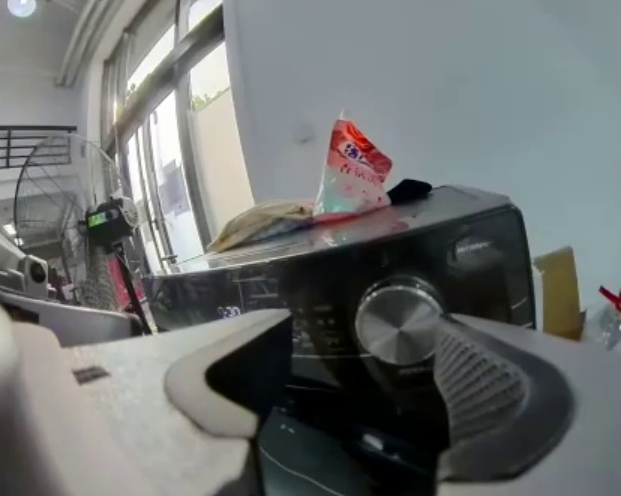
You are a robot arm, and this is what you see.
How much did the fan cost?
Can't tell from the photo.
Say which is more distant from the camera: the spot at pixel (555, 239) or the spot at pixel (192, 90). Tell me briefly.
It's the spot at pixel (192, 90).
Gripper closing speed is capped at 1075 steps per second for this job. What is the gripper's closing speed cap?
The closing speed is capped at 1075 steps per second.
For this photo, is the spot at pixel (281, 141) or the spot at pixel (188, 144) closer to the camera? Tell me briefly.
The closer one is the spot at pixel (281, 141).
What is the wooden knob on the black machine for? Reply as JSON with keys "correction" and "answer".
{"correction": "The knob looks silver and metallic, not wooden.", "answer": "It appears to be a control dial on the machine's front panel."}
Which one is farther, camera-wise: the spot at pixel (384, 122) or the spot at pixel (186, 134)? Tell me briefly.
the spot at pixel (186, 134)
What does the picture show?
A gripper is in front of a black appliance with a control panel, with packages on top, and a fan and tall windows are off to the left.
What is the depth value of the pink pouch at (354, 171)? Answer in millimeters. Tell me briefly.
414 millimetres.
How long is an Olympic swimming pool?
An Olympic swimming pool is 50 metres long.
